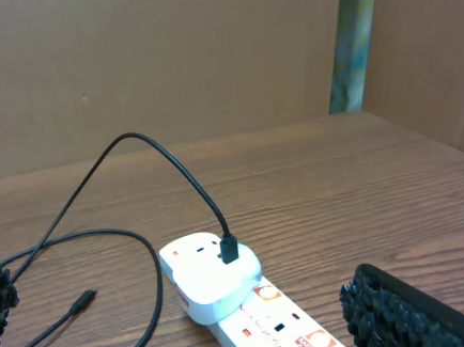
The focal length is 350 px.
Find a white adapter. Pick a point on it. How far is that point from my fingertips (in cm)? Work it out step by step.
Where the fingertips would meet: pixel (183, 280), depth: about 9.5 cm
White adapter: pixel (214, 283), depth: about 26.4 cm
Forward = object depth - fingertip depth = 26.4 - 9.5 = 16.9 cm
Right of the fingertips: about 2.3 cm
Down from the fingertips: about 6.5 cm
Straight-line distance = sqrt(forward^2 + right^2 + down^2) = sqrt(16.9^2 + 2.3^2 + 6.5^2) = 18.3 cm
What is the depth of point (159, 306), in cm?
31.3
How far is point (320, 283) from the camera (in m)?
0.320
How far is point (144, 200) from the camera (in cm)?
48.3
